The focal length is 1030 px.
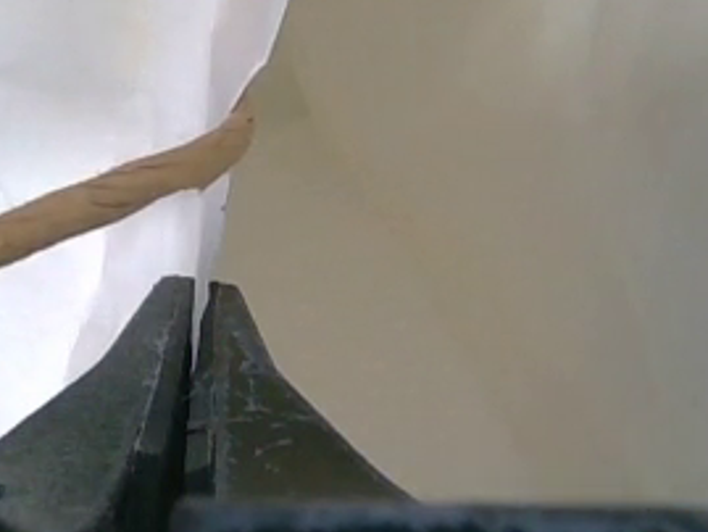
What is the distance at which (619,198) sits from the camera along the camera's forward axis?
0.212 metres

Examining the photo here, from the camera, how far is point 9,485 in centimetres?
7.6

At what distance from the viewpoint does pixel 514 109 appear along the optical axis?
0.207 m

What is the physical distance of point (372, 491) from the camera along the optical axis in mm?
79

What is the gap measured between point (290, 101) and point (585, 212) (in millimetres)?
63

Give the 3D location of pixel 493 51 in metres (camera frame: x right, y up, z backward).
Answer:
(0.027, 0.042, -0.204)

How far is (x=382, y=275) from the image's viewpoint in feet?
0.662

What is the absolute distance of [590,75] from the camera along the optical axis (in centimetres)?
20.7

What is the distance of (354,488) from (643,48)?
15.3cm

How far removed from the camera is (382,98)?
0.672ft

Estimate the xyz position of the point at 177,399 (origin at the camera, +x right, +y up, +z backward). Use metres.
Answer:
(-0.018, -0.013, -0.103)

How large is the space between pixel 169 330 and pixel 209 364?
0.012m

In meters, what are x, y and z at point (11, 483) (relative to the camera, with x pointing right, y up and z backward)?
(-0.026, -0.016, -0.076)

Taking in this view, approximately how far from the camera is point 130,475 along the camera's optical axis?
78 millimetres

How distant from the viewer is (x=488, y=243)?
8.18 inches
